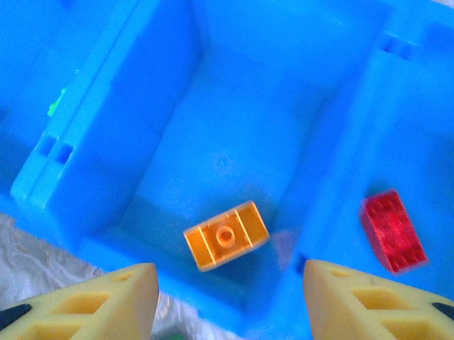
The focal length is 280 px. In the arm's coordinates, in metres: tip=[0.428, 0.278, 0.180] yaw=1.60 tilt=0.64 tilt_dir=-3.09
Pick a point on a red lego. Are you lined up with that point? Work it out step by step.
Red lego: at (385, 219)
Where the gripper would land if lowered straight down: (233, 248)
Offset right in the image ≈ 0.128 m
Offset up in the image ≈ 0.019 m
Image right, in the arm's axes = (cos(yaw), sin(yaw)) = (cos(1.60), sin(1.60)) = (-0.029, 1.000)
Image up, in the arm's axes = (-sin(yaw), cos(yaw)) = (-1.000, -0.029)
Move = offset right × image right + offset up × image up = 0.128 × (-0.029, 1.000) + 0.019 × (-1.000, -0.029) = (-0.023, 0.127) m
Target = tip + move = (0.428, 0.278) + (-0.023, 0.127) = (0.405, 0.405) m
Distance to move = √((-0.023)² + 0.127²) = 0.129 m
Lined up (within 0.02 m)? 0.129 ≥ 0.02, so no
